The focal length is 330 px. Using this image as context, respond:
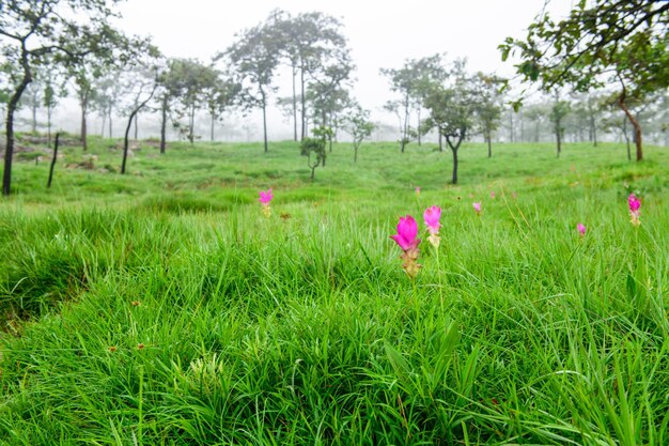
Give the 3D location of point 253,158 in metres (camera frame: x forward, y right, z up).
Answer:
(40.84, -9.95, 7.90)

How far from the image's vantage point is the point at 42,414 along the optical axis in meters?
1.27

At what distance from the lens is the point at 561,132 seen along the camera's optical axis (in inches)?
1510

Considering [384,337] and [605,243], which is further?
[605,243]

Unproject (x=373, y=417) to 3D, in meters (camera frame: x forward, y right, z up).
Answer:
(1.12, 0.13, -0.66)

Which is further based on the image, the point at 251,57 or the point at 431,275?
the point at 251,57

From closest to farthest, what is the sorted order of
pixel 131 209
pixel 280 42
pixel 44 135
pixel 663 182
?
pixel 131 209
pixel 663 182
pixel 44 135
pixel 280 42

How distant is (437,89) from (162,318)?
32.8 metres

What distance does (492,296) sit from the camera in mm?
1610

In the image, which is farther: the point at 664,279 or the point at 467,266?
the point at 467,266

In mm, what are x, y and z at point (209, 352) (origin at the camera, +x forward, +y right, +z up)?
(1389, -522, -542)

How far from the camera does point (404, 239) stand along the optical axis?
130cm

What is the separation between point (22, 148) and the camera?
35625 millimetres

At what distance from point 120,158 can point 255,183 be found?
19.8 meters

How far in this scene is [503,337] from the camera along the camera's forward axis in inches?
54.1

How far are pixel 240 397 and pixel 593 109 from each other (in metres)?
75.4

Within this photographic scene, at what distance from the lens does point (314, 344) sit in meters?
1.32

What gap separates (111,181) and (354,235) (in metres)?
25.7

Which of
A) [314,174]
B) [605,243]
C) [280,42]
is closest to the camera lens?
[605,243]

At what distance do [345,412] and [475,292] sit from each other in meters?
0.88

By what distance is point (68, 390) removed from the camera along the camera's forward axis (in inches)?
55.1

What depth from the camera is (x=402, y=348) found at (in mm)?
1344

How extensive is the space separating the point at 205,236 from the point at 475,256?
241 centimetres
